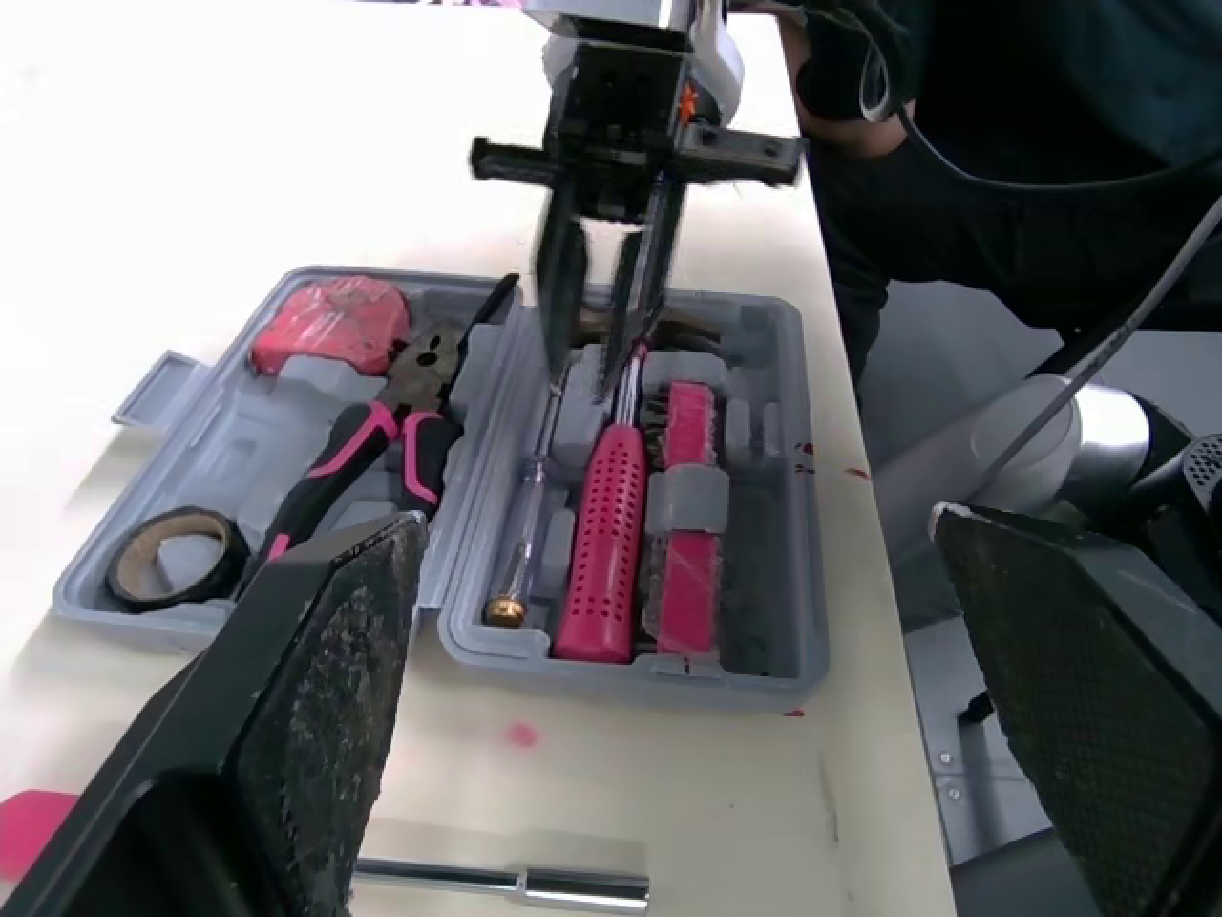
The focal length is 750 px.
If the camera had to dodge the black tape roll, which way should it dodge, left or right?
Right

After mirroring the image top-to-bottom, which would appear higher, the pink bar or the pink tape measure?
The pink bar

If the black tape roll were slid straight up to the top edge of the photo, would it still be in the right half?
No

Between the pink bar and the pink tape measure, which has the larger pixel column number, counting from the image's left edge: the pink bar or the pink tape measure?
The pink bar

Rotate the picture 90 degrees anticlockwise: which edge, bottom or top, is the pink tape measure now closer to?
Bottom

